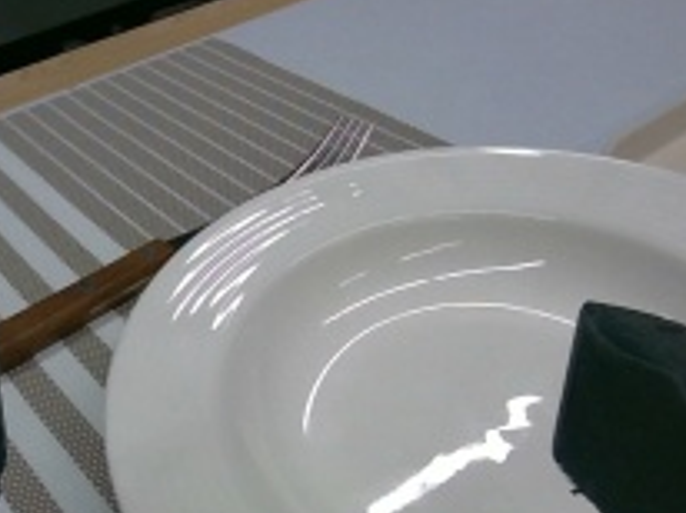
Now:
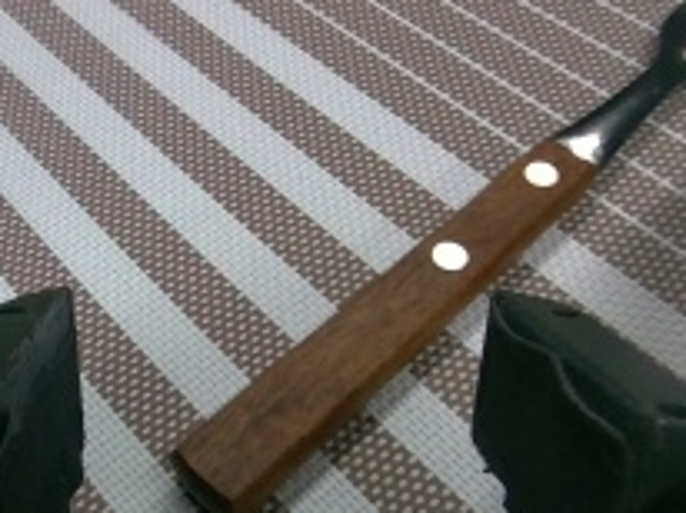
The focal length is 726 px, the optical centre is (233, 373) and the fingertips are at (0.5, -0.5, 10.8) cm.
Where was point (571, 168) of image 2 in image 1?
[162, 249]
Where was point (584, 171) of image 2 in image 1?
[170, 251]
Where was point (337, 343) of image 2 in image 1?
[20, 320]
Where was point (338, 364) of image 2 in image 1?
[17, 331]
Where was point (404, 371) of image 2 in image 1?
[59, 343]
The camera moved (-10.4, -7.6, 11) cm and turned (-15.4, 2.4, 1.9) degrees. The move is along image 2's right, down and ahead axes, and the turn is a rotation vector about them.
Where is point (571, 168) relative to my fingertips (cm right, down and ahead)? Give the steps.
Same point in image 1: (162, 249)
Lens distortion: small
Without the rotation = (162, 249) rotated by (15.4, -2.4, -1.9) degrees = (115, 35)
Disparity in x = 115 - 571 = -456 px
Pixels from centre = 115 - 233 = -118 px
Depth = (focal length * move right - pixels from centre * move ahead) / disparity = (726 * (-10.4) - (-118) * 11) / (-456) = (-7550.4 - (-1298)) / (-456) = -6252.4 / (-456) = 13.7 cm
Right of the camera = (x - centre x) * depth / focal length = (571 - 233) * 13.7 / 726 = 6.4 cm
Down from the camera = (y - centre y) * depth / focal length = (168 - 373) * 13.7 / 726 = -3.9 cm
From the fingertips = (right, down, depth) - fingertips = (6.4, -3.9, 13.7) - (0.5, -0.5, 10.8) = (5.9, -3.4, 2.9) cm
Between the fingers? no
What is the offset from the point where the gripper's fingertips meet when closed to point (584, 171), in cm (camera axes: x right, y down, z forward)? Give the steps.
Same point in image 1: (170, 251)
Lens distortion: small
Without the rotation = (170, 251) rotated by (15.4, -2.4, -1.9) degrees = (124, 37)
Disparity in x = 124 - 584 = -460 px
Pixels from centre = 124 - 233 = -109 px
Depth = (focal length * move right - pixels from centre * move ahead) / disparity = (726 * (-10.4) - (-109) * 11) / (-460) = (-7550.4 - (-1199)) / (-460) = -6351.4 / (-460) = 13.8 cm
Right of the camera = (x - centre x) * depth / focal length = (584 - 233) * 13.8 / 726 = 6.7 cm
Down from the camera = (y - centre y) * depth / focal length = (171 - 373) * 13.8 / 726 = -3.8 cm
From the fingertips = (right, down, depth) - fingertips = (6.7, -3.8, 13.8) - (0.5, -0.5, 10.8) = (6.2, -3.3, 3.0) cm
Between the fingers? no
